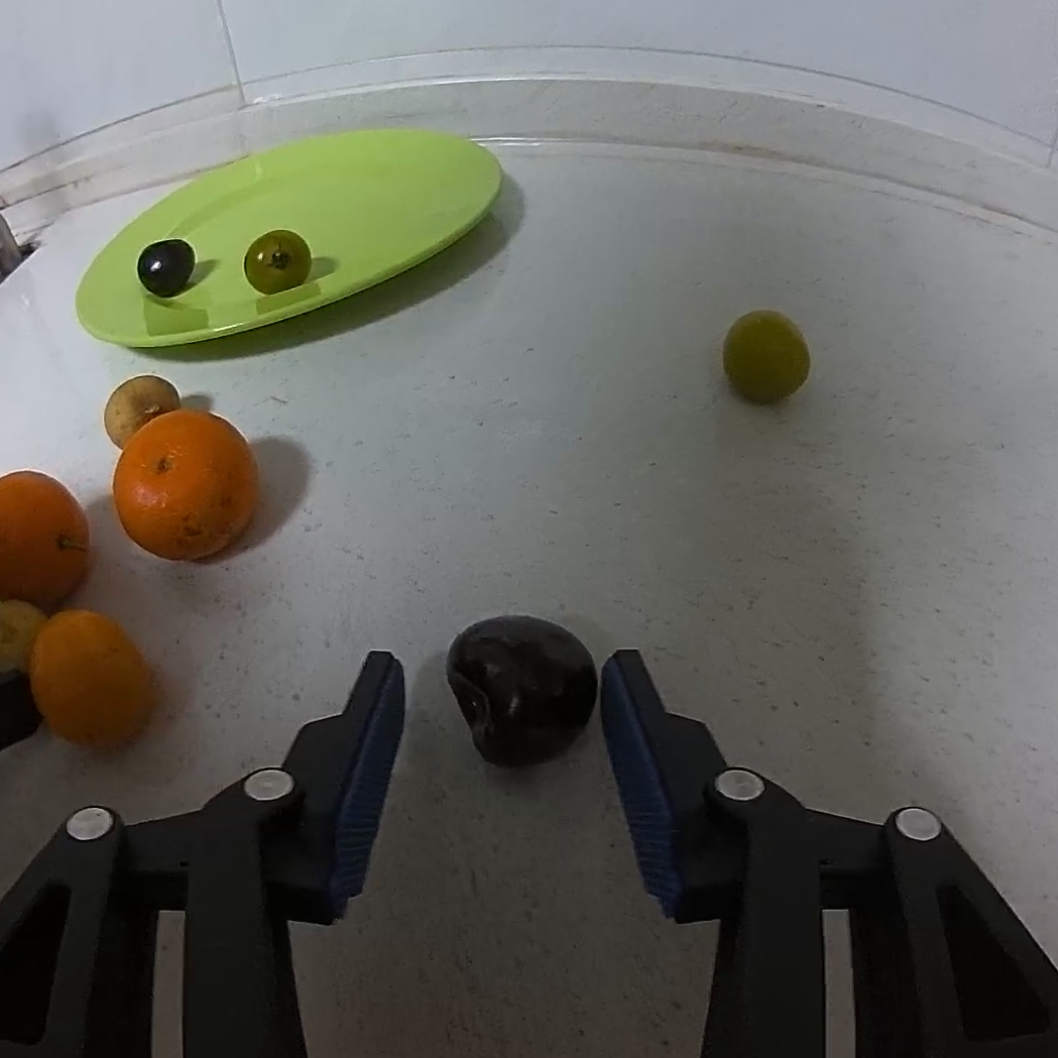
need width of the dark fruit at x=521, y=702 2.8 cm.
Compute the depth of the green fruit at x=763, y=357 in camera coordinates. 17.2 cm.
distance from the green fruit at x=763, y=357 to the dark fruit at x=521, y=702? 12.6 cm.
